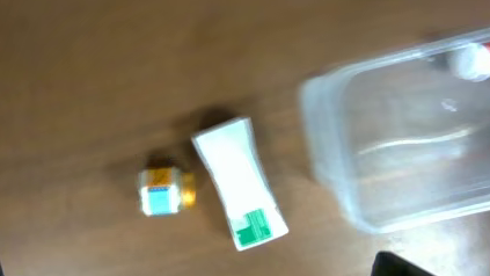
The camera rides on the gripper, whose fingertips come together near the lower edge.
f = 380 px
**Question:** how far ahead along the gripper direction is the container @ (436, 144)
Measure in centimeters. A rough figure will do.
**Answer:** 28

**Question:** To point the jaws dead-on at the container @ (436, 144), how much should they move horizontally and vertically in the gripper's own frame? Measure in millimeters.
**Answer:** right by 253 / down by 101

